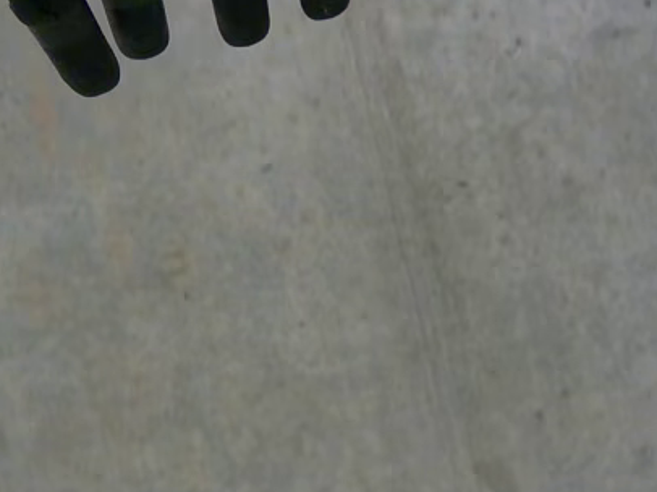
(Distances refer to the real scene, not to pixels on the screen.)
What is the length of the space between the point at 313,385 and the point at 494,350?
205 millimetres

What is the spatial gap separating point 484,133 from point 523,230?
119 mm

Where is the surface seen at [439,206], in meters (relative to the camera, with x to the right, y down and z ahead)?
(0.123, -0.044, 0.704)

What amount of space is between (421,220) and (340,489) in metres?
0.30

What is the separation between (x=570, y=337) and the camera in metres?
0.71

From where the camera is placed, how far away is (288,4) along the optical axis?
27.43 inches

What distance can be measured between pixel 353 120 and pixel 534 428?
396mm

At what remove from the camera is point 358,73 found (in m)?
0.70

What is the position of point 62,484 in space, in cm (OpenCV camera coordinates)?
(-26.2, 23.5, 62.7)

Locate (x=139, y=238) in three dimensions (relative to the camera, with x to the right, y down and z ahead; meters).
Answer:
(-0.193, -0.007, 0.655)

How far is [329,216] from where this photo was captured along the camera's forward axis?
0.69 meters

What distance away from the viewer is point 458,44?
0.72 m

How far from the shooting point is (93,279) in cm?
64.6

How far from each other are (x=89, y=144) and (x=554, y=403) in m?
0.57

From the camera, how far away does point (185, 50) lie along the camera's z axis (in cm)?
67.7

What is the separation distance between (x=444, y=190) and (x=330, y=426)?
28.5cm

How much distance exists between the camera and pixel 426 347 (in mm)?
690

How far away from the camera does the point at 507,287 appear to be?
70.9cm
